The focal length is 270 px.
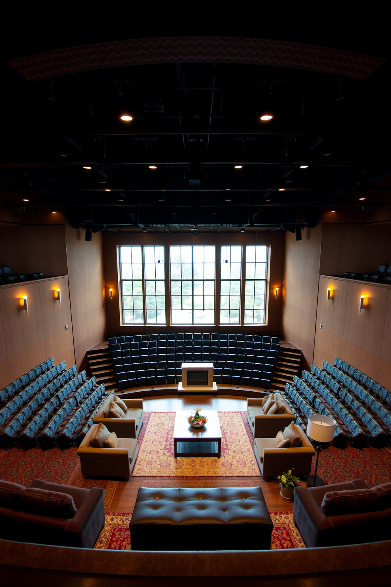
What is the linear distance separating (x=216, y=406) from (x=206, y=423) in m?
1.90

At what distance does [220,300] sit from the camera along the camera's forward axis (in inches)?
478

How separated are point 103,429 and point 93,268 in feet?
24.1

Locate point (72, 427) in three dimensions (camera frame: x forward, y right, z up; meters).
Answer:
(5.45, -2.50, -2.72)

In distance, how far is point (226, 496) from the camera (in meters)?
3.54

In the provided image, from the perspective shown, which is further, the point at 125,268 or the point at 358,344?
the point at 125,268

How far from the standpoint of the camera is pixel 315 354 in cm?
922

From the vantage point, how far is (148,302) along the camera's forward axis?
40.1 ft

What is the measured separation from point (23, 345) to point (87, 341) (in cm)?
348

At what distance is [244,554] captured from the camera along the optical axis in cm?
126

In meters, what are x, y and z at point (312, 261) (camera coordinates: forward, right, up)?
(9.35, 4.09, 1.12)

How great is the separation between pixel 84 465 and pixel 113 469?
1.61 feet

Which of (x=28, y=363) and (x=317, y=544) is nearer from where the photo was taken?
(x=317, y=544)

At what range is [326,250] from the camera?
8.77 m

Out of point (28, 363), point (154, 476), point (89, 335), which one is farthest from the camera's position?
point (89, 335)

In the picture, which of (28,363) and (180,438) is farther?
(28,363)

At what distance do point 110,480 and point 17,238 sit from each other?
7.95 m

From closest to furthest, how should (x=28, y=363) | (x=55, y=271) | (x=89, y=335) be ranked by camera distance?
1. (x=28, y=363)
2. (x=55, y=271)
3. (x=89, y=335)

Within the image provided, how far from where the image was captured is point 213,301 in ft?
40.2

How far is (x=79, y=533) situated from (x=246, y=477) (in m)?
3.03

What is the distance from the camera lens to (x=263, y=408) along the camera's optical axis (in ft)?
21.2

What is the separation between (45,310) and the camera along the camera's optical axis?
795cm

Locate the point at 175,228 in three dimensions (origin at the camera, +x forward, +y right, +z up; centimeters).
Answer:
(1098, -83, 268)
